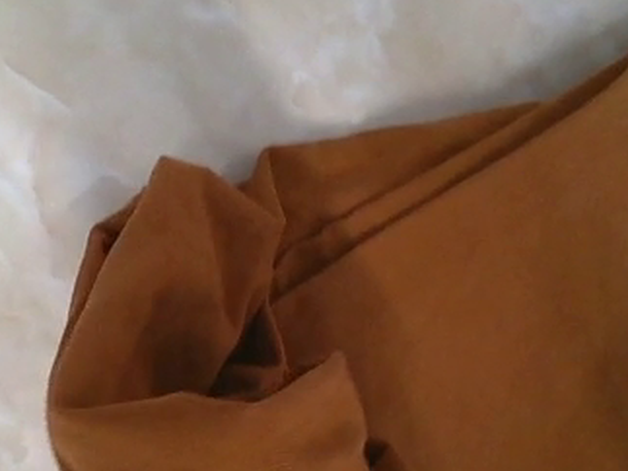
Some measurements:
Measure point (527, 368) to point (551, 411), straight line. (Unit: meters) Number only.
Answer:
0.023
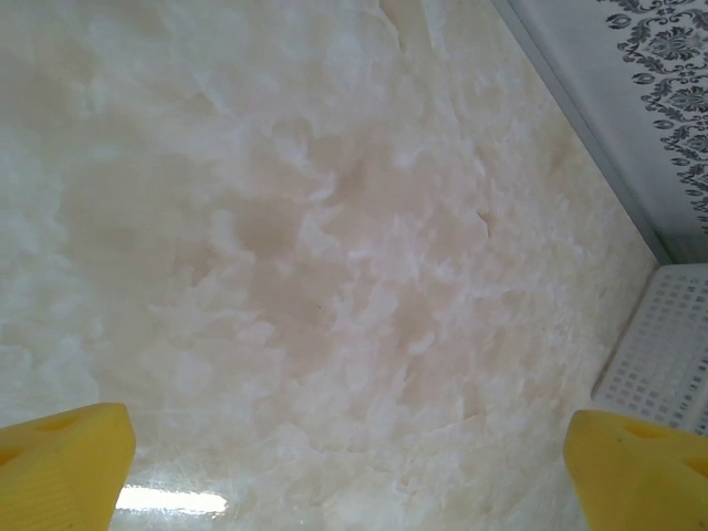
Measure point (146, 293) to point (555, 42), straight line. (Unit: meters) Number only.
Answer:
0.333
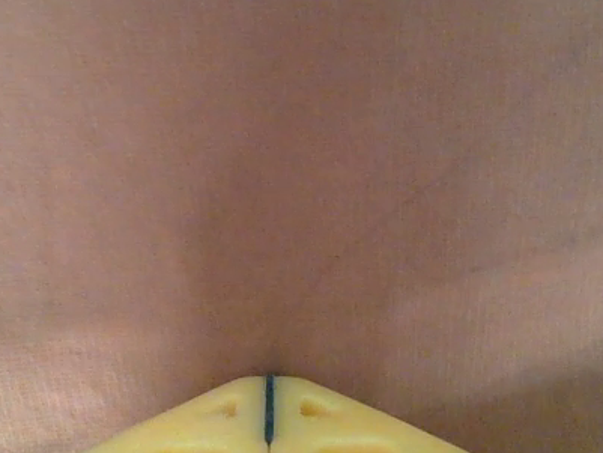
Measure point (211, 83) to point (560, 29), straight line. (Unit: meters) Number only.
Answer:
0.048
